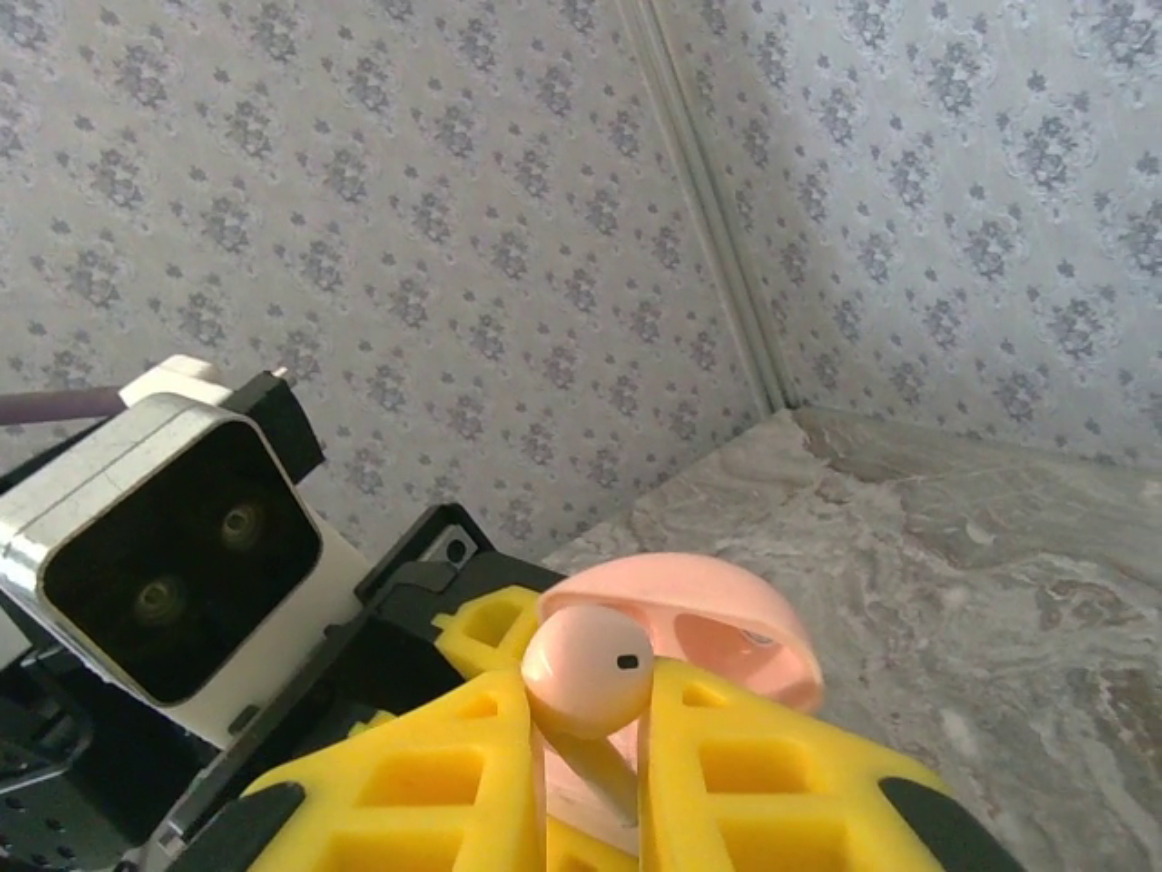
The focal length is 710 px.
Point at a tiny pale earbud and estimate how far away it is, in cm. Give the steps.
Location: (587, 667)
Opposite edges: (587, 605), (587, 738)
Apparent span = 738 - 605 = 133 px
True span ≈ 1.5 cm
Depth = focal length × true span / apparent span = 710 × 1.5 / 133 = 8.0 cm
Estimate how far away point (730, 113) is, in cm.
73.3
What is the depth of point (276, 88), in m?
0.626
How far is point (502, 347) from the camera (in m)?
0.751
